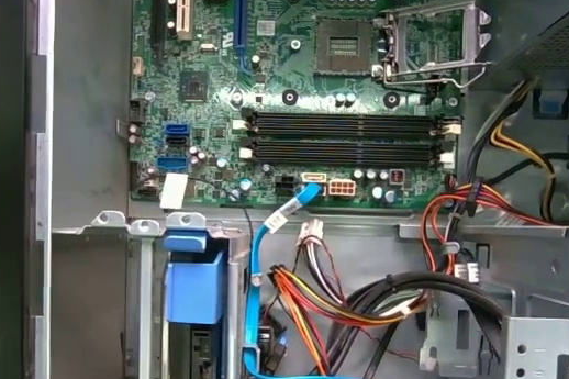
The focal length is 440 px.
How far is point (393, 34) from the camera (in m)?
0.31
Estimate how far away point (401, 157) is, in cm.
31.0
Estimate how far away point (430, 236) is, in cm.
31.1
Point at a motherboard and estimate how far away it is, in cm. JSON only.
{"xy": [260, 93], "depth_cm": 32.0}
